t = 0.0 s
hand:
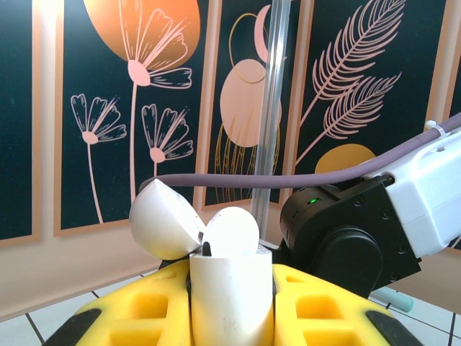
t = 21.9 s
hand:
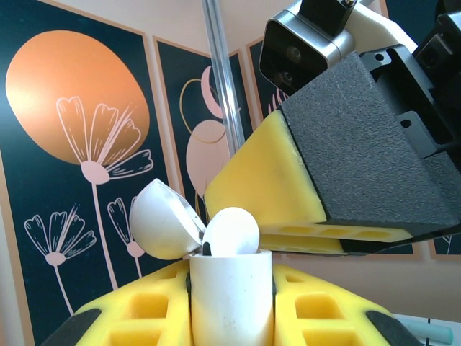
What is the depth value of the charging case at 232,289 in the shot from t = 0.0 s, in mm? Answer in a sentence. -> It's about 66 mm away.
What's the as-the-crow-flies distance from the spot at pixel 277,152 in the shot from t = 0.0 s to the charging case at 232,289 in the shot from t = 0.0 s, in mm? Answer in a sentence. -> The distance is about 844 mm.
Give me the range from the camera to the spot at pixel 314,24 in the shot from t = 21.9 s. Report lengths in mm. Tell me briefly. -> 137 mm or so.
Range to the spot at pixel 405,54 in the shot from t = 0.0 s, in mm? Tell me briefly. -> Somewhere near 656 mm.
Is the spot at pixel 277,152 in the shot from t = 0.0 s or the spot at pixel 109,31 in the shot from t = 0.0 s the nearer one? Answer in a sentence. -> Pretty sure it's the spot at pixel 109,31 in the shot from t = 0.0 s.
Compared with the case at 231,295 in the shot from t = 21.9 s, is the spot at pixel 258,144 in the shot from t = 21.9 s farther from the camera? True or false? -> True.
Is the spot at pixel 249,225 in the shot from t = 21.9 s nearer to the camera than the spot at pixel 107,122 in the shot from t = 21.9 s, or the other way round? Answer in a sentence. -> Pretty sure it's the spot at pixel 249,225 in the shot from t = 21.9 s.
